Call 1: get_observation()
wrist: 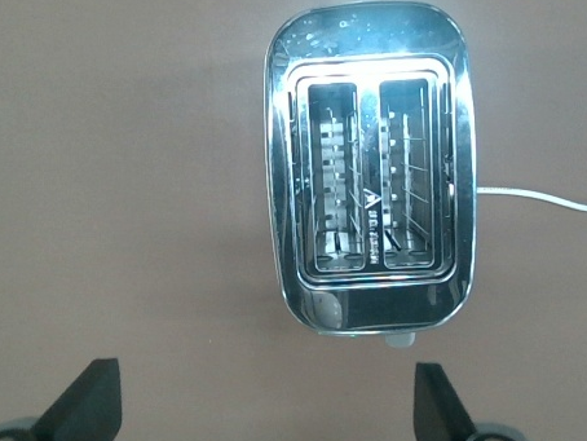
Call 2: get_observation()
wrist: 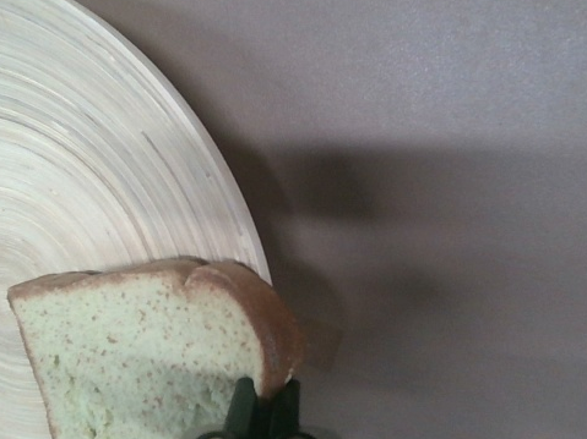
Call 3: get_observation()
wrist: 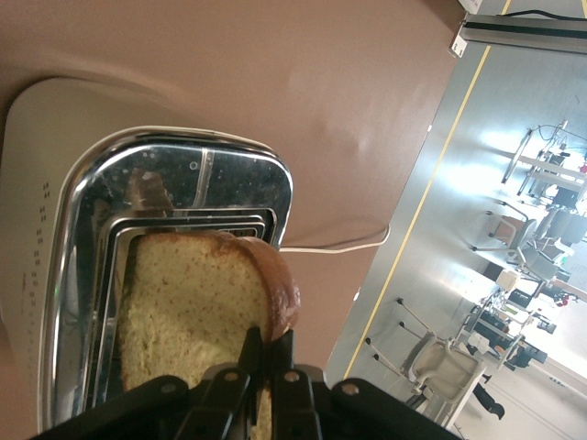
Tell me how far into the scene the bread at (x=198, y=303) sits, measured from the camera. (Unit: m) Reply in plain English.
The camera is 0.171m from the bread at (x=198, y=303).
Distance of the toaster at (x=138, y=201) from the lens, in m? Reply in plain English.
Estimated at 0.183m.
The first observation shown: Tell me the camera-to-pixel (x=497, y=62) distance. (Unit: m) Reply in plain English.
That's 0.517m.
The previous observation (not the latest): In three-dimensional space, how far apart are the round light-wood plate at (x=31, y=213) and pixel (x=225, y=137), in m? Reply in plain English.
That's roughly 0.101m.
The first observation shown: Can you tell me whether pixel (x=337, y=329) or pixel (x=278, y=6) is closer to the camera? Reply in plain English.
I'd say pixel (x=337, y=329).
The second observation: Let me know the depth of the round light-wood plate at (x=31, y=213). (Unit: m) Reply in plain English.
I'd estimate 0.222m.
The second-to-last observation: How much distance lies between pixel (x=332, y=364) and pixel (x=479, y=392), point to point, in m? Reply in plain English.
Straight line: 0.064m.
